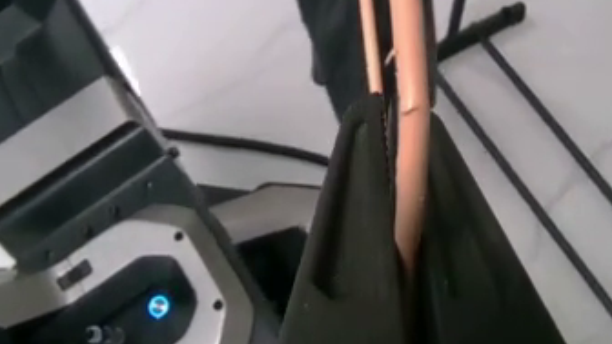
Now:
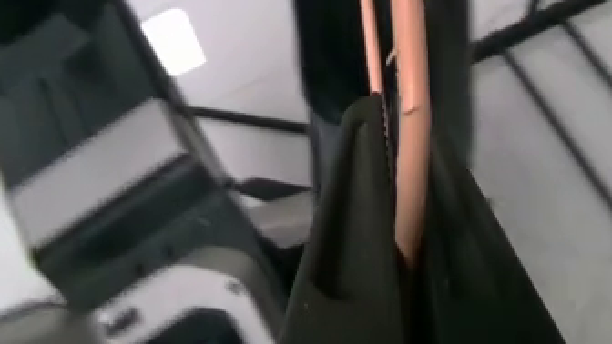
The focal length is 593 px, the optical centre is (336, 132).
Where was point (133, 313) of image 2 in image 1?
[84, 265]
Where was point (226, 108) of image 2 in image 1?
[169, 127]
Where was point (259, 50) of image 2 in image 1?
[198, 71]
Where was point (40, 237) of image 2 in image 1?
out of view
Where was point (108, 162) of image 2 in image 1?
[60, 133]
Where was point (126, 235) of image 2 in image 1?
[77, 200]
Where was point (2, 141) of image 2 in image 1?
out of view
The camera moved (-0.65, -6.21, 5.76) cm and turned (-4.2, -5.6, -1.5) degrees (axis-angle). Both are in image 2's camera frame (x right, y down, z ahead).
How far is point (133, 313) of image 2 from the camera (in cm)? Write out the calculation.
In image 1: (84, 265)
Lens distortion: small
Without the rotation = (84, 265) rotated by (4.2, 5.6, 1.5) degrees = (150, 211)
Disparity in y = 211 - 313 = -102 px
Pixels from centre = 211 - 132 = 79 px
Depth = (focal length * move down - pixels from centre * move ahead) / disparity = (593 * (-6.21) - 79 * 5.76) / (-102) = (-3682.53 - 455.04) / (-102) = -4137.57 / (-102) = 40.6 cm
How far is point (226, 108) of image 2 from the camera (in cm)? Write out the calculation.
In image 1: (169, 127)
Lens distortion: small
Without the rotation = (169, 127) rotated by (4.2, 5.6, 1.5) degrees = (230, 80)
Disparity in y = 80 - 108 = -28 px
Pixels from centre = 80 - 132 = -52 px
Depth = (focal length * move down - pixels from centre * move ahead) / disparity = (593 * (-6.21) - (-52) * 5.76) / (-28) = (-3682.53 - (-299.52)) / (-28) = -3383.01 / (-28) = 120.8 cm
